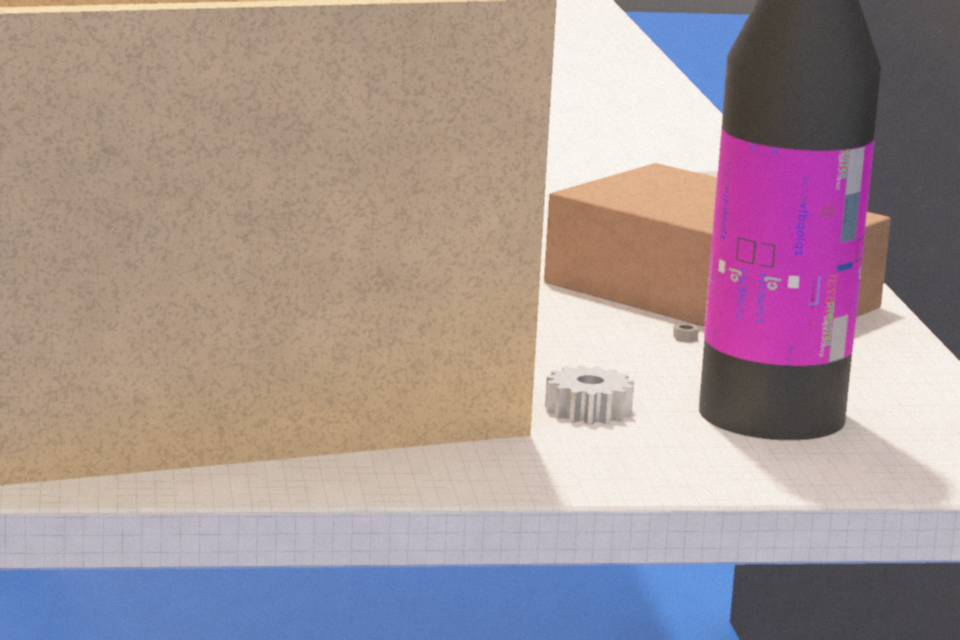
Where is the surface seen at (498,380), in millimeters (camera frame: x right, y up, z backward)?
(9, -30, -1271)

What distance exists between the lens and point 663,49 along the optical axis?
573.7 centimetres

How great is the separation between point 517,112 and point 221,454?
21.5 centimetres

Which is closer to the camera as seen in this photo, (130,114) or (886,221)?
(130,114)

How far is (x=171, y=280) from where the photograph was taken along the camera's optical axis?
1190 millimetres

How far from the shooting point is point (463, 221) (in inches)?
48.72

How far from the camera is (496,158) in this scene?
1.234 meters

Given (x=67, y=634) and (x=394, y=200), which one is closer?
(x=394, y=200)

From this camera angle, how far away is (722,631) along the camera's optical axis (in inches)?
110.03

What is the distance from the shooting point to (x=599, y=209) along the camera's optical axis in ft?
4.922

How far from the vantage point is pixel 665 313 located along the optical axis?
1.486m

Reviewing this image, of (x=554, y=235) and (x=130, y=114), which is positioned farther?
(x=554, y=235)

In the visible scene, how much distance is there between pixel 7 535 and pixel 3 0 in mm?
456

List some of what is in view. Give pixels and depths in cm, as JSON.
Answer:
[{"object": "gear", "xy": [589, 395], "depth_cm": 130.2}]

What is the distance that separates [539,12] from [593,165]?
0.598 metres

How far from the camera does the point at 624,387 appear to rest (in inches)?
51.79

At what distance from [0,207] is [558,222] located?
454 millimetres

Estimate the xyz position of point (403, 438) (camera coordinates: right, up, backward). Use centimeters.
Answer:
(-3.7, -5.8, -126.1)
